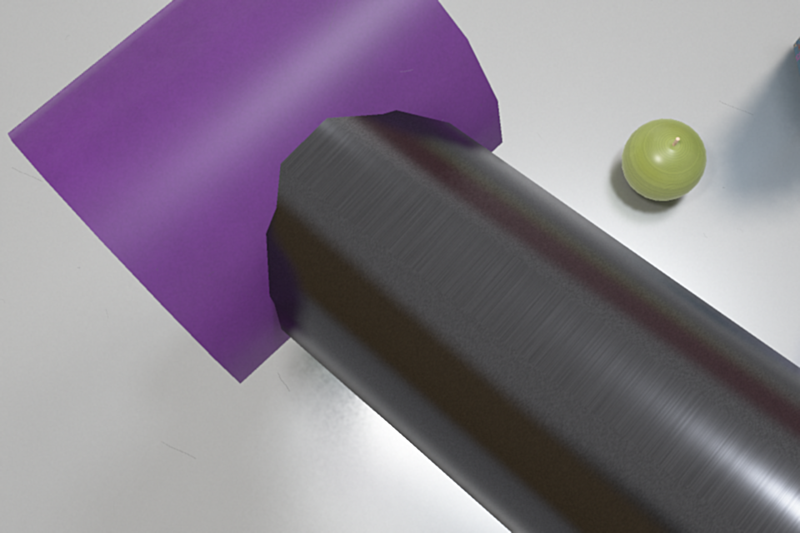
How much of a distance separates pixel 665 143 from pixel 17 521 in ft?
1.74

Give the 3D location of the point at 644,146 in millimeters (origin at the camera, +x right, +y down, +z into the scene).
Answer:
(176, -87, 663)

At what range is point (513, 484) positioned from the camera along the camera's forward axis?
180 millimetres

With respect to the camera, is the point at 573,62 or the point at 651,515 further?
the point at 573,62

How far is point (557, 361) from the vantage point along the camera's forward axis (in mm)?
174

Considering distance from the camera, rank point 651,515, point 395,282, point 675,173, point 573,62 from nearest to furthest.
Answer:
point 651,515, point 395,282, point 675,173, point 573,62

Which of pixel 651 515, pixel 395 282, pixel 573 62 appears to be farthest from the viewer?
pixel 573 62

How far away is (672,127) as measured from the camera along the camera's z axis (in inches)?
26.12

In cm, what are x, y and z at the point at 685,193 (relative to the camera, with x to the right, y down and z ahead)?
(21.0, -5.4, 67.7)

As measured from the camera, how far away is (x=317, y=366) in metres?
0.67

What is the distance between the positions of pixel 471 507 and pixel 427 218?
491mm

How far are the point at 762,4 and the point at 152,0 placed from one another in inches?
19.69

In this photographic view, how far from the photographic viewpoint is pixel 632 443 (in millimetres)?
166

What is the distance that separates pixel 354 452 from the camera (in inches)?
25.81

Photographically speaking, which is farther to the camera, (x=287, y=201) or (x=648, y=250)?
(x=648, y=250)

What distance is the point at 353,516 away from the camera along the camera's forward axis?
2.111 ft

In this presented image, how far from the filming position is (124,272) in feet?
2.28

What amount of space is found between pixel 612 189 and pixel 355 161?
0.54m

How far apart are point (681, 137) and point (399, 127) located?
0.50 m

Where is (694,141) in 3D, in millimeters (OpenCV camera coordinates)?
(212, -90, 661)

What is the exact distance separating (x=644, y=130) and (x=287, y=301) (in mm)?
519

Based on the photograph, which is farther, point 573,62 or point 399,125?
point 573,62

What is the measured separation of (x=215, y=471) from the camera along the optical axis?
2.144 ft
